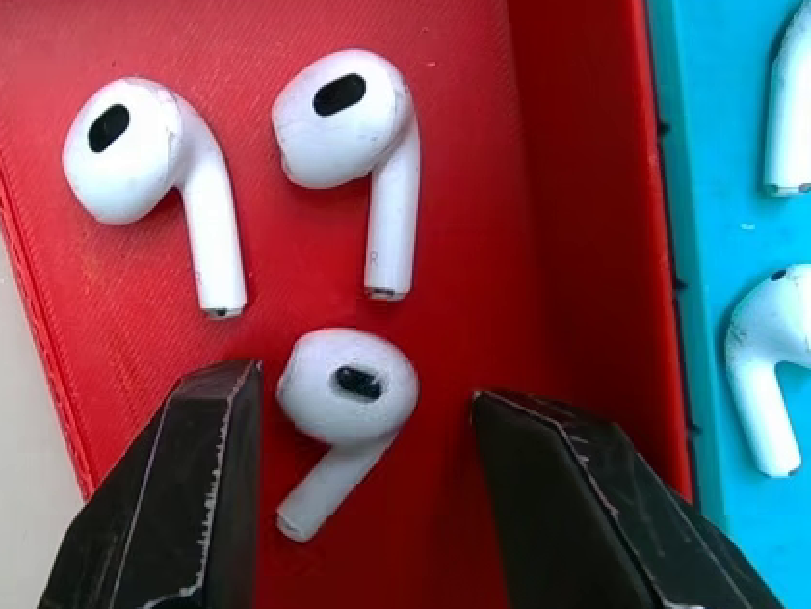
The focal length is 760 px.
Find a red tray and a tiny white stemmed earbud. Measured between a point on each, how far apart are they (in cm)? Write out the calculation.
Red tray: at (503, 4), depth ≈ 9.8 cm
Tiny white stemmed earbud: at (349, 388), depth ≈ 9.6 cm
Offset in the image plane ≈ 5.3 cm
Depth offset = 9.8 − 9.6 = 0.2 cm
Straight-line distance = √(offset in the image plane² + depth offset²) = √(5.3² + 0.2²) = 5.3 cm
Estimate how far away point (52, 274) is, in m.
0.099
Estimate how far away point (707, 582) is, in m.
0.064
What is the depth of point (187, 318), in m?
0.102
